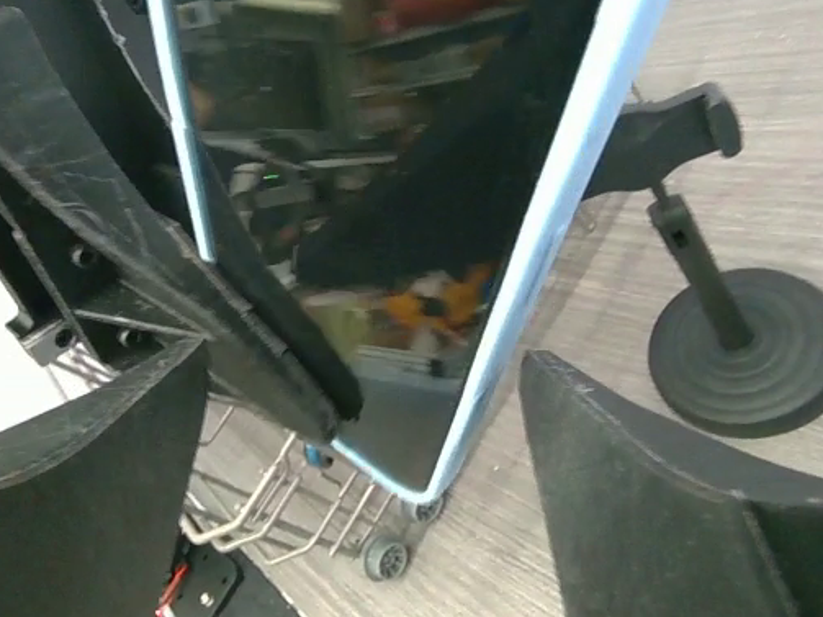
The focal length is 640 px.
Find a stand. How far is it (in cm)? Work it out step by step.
Location: (751, 352)
Edge pixels: (670, 406), (761, 269)
Span in pixels = sqrt((761 - 670)**2 + (406 - 269)**2) = 164 px
Real span ~ 10.6 cm
Depth = focal length * real span / span in pixels = 640 * 10.6 / 164 = 41.4 cm
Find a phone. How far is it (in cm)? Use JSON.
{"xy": [388, 167], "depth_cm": 9.6}
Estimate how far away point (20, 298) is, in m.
0.18
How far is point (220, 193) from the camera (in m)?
0.13
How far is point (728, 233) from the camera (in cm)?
44.6
